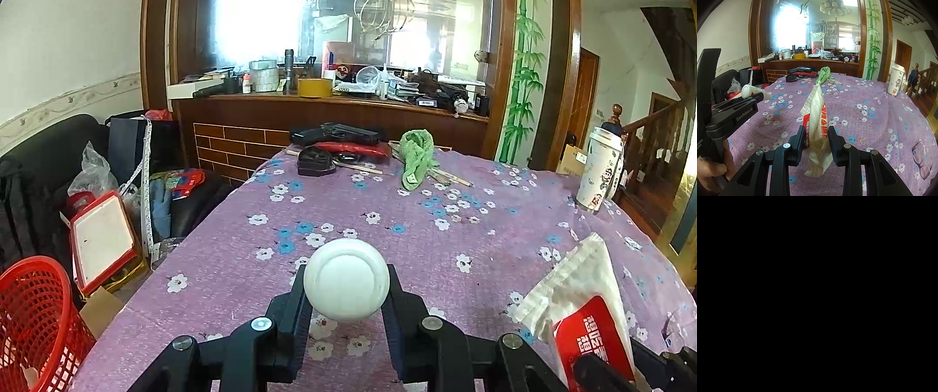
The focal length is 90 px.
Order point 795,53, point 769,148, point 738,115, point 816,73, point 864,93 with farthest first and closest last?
point 795,53, point 816,73, point 864,93, point 769,148, point 738,115

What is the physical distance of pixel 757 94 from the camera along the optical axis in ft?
0.519

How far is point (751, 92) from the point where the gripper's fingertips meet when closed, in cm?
14.1

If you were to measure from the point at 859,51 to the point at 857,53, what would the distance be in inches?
1.05

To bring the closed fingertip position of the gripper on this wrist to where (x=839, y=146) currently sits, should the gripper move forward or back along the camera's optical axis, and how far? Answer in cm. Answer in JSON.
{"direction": "back", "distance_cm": 5.1}

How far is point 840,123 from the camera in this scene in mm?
254

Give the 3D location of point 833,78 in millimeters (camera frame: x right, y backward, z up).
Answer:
(110, -563, 165)

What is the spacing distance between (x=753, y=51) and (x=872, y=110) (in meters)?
1.613

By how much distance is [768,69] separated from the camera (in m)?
1.013

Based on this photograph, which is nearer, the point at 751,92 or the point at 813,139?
the point at 813,139

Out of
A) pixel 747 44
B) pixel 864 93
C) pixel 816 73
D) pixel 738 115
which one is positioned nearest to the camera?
pixel 738 115

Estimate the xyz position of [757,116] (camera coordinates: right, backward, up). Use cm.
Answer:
(-19.8, -27.1, -4.2)

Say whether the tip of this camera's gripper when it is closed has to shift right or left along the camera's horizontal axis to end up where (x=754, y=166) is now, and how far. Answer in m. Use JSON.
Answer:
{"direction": "left", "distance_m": 0.047}

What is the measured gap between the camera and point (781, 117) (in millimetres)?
273

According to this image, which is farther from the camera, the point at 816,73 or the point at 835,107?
the point at 816,73

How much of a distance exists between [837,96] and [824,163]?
316 mm

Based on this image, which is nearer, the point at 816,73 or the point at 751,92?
the point at 751,92

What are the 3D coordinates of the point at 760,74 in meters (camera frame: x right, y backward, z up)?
(-0.769, -1.065, 0.406)

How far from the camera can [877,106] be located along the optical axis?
31.8 cm

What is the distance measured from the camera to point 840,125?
25.0cm

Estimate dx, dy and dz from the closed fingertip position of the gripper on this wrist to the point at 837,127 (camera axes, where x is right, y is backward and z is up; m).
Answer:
(0.059, -0.115, -0.027)

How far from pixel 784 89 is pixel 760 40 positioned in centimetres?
107.5

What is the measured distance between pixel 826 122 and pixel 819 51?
80.4 centimetres

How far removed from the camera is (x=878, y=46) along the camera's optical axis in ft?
1.999

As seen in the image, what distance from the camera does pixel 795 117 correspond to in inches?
10.87

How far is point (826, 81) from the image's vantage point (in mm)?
517

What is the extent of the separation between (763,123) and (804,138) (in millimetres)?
206
